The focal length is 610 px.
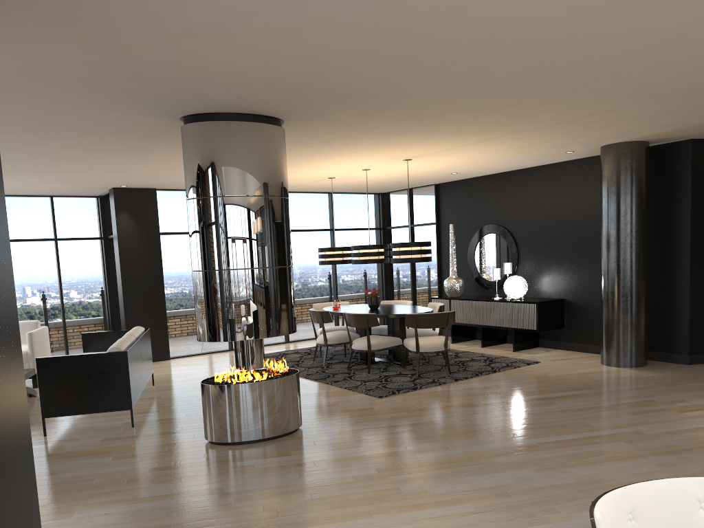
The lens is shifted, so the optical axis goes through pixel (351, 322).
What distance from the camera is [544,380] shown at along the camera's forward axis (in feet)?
23.1

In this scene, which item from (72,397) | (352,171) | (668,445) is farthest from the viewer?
(352,171)

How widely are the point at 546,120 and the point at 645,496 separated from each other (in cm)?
445

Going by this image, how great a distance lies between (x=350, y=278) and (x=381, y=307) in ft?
10.2

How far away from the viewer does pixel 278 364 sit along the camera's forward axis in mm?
5454

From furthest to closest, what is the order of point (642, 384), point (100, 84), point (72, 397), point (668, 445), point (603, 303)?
1. point (603, 303)
2. point (642, 384)
3. point (72, 397)
4. point (668, 445)
5. point (100, 84)

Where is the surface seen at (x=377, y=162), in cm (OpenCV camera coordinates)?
(33, -209, 794)

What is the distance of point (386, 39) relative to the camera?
3.36 m

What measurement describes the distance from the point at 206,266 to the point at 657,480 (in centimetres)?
373

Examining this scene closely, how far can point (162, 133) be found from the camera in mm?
5501

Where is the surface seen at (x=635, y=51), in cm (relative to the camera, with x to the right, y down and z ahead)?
(177, -169, 378)

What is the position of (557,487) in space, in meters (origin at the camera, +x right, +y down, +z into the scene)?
(1.33, 1.07, 3.94)

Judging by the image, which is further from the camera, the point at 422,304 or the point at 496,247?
the point at 422,304

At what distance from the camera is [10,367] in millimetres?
2422

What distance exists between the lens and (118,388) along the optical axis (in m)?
5.81

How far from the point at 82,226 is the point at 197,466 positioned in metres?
6.97

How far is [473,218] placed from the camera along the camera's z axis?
33.5 ft

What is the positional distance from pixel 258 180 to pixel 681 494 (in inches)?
151

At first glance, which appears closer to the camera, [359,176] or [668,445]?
[668,445]

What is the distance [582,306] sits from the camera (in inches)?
341

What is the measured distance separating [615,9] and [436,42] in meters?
0.94

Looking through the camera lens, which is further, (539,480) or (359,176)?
(359,176)

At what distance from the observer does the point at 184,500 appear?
13.2ft
